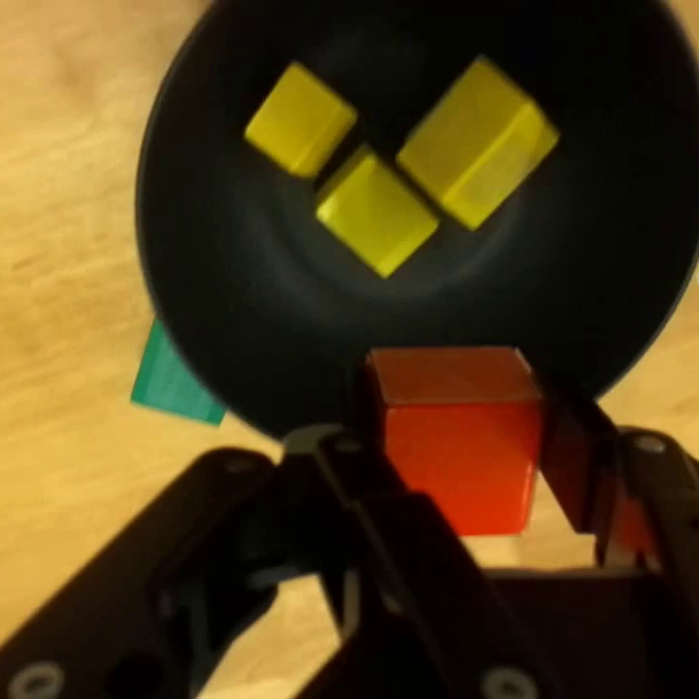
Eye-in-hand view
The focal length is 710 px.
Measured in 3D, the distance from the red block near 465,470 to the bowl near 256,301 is 14 centimeters.
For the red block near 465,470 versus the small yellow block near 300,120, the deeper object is the small yellow block.
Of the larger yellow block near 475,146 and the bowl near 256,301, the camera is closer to the larger yellow block.
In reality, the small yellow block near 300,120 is 3 centimeters wide.
